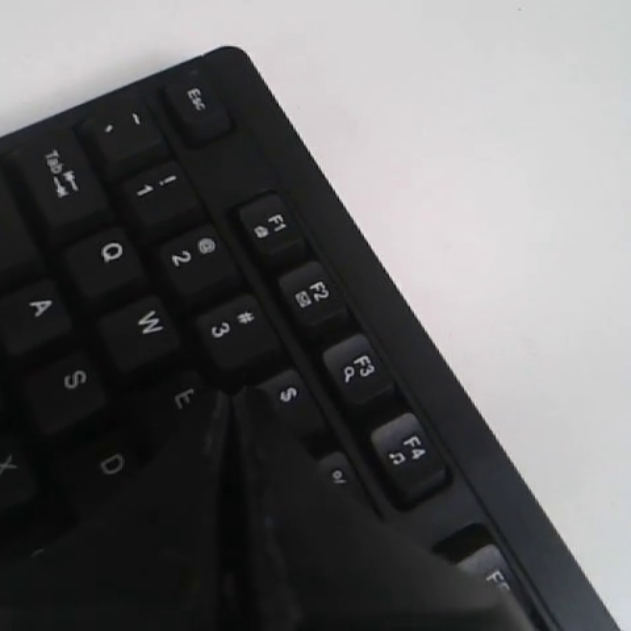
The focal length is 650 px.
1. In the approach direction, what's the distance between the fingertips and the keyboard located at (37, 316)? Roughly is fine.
About 3 centimetres.
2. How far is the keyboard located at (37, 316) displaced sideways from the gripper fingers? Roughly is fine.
It comes to 4 centimetres left.
